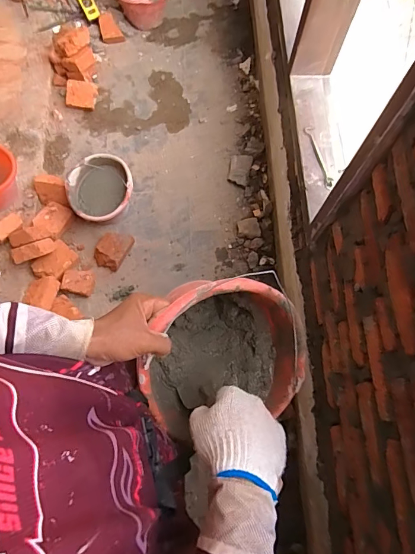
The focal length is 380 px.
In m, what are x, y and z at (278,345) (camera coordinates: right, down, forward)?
(0.108, 0.103, 0.578)

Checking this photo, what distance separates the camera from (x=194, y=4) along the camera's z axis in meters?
2.035

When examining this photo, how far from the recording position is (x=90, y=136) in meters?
1.723

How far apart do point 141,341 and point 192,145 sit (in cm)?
144.7

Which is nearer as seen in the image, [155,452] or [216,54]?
[155,452]

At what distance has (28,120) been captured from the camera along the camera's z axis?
65.73 inches

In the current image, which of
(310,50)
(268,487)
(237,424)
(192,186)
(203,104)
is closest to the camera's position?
(268,487)

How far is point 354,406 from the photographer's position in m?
0.855

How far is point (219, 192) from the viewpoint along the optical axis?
5.337ft

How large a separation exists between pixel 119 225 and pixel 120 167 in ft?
0.759

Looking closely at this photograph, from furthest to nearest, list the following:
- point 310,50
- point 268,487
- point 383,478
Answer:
point 310,50 > point 383,478 > point 268,487

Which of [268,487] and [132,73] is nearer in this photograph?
[268,487]

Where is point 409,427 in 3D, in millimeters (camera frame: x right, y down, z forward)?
(324, 241, 613)

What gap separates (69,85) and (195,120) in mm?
596

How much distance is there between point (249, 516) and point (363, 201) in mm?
627

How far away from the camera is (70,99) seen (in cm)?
174.5

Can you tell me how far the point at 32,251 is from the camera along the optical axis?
1332 mm

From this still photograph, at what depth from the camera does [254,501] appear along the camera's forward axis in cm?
35.0

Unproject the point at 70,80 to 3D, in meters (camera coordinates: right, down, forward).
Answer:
(-0.629, -0.901, 1.758)

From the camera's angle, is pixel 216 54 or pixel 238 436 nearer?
pixel 238 436

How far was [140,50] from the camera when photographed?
1930 mm

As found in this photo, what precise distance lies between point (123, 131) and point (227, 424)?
1.625m

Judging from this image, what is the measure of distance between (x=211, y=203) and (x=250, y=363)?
1105 mm
